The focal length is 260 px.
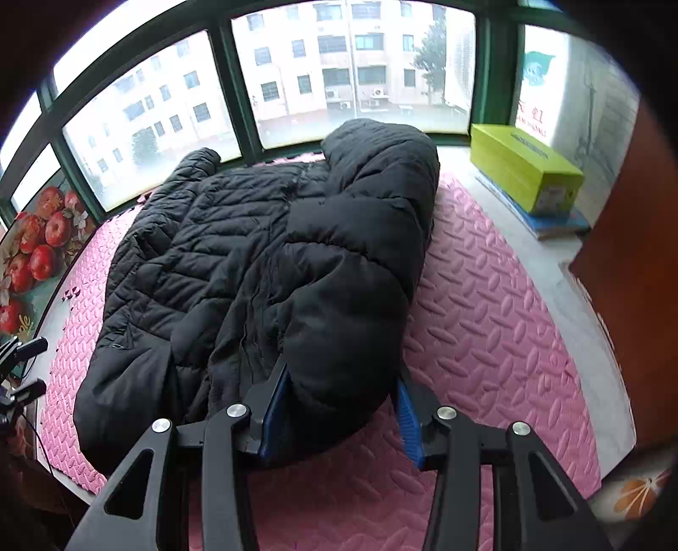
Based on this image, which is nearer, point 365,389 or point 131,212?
point 365,389

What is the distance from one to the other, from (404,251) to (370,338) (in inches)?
1.93

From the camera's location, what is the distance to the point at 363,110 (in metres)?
0.418

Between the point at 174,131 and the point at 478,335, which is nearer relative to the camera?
the point at 478,335

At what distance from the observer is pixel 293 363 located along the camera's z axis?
3.95 inches

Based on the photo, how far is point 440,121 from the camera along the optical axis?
0.437 m

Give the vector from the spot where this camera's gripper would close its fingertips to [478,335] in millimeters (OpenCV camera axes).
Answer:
(128, 5, 90)

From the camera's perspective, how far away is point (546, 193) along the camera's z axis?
26.3 cm

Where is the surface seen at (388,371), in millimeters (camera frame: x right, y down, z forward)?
(19, 33, 103)

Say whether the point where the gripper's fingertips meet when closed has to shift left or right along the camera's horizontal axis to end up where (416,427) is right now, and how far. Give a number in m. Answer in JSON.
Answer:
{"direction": "right", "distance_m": 0.022}

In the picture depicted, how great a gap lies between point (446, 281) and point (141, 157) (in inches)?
25.80

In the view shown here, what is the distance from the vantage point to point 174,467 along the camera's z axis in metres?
0.049

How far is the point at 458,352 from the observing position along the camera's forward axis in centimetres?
21.0

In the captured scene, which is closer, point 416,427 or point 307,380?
point 416,427

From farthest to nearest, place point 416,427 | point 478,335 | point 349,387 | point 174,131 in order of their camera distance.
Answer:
point 174,131, point 478,335, point 349,387, point 416,427

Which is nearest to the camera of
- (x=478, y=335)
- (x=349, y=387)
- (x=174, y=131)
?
(x=349, y=387)

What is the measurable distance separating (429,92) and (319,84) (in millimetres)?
216

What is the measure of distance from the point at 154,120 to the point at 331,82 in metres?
0.372

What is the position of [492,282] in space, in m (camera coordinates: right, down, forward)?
(0.167, -0.009, 0.253)

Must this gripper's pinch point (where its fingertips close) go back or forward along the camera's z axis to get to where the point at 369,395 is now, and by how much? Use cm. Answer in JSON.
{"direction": "back", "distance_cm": 3.0}

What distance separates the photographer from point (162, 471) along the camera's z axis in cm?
4.2

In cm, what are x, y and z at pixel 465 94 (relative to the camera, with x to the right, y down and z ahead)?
(25.8, -40.9, 37.8)

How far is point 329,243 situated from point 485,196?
35.9cm

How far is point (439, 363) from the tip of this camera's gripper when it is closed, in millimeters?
114

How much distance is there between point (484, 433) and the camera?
0.062m

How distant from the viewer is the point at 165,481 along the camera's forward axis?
0.040m

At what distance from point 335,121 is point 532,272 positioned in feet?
1.425
